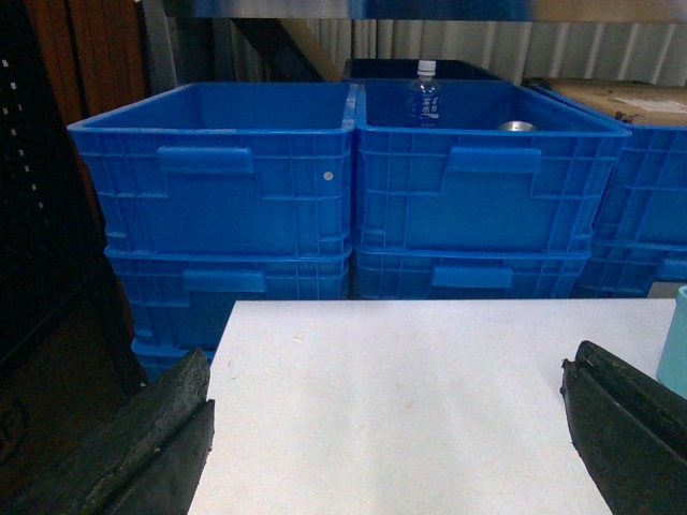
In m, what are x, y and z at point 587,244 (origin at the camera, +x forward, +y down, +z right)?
(0.557, -0.032, 0.304)

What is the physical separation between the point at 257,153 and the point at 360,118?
14.4 cm

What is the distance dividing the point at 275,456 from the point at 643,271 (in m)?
0.554

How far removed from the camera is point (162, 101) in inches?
26.30

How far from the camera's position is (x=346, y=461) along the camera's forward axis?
35.1 cm

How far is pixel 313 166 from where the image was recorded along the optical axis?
1.560 ft

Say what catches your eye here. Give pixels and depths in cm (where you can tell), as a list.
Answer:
- grey shelf tier [259, 10]
- white table [429, 366]: 45.2 cm

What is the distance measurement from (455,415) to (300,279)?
0.828 feet

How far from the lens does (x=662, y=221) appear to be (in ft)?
1.874

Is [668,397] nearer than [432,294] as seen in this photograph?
Yes

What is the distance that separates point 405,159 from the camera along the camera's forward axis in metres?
0.499

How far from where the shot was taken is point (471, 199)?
1.713 ft

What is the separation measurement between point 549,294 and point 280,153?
15.66 inches

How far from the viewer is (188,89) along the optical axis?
770mm

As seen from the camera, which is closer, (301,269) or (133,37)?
(301,269)

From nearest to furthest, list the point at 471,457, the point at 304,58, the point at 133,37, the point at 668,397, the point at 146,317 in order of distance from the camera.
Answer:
the point at 668,397 → the point at 471,457 → the point at 146,317 → the point at 133,37 → the point at 304,58

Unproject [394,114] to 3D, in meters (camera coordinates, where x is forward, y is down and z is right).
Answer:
(0.843, -0.302, 0.084)

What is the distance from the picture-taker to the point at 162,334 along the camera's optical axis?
1.965ft
